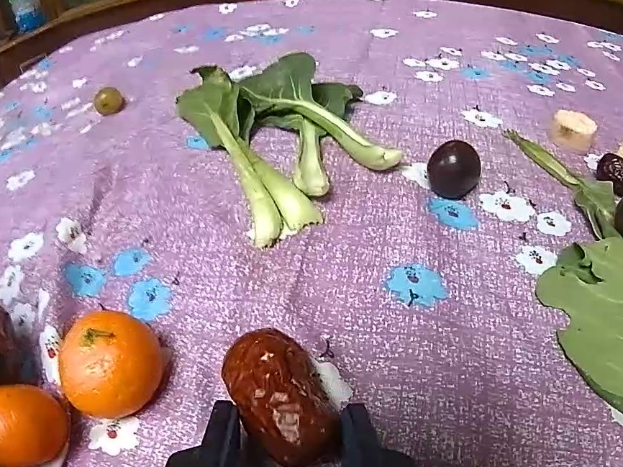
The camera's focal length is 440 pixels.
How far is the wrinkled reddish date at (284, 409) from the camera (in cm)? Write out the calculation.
Physical span ≈ 4.1 cm
Edges: (248, 333), (311, 463)
Span in pixels = √((311 - 248)² + (463 - 333)²) = 144 px
Distance from the camera = focal length · physical span / span in pixels = 440 · 4.1 / 144 = 12.5 cm
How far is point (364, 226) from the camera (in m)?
0.187
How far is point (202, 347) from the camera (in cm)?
15.7
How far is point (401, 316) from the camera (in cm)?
15.4
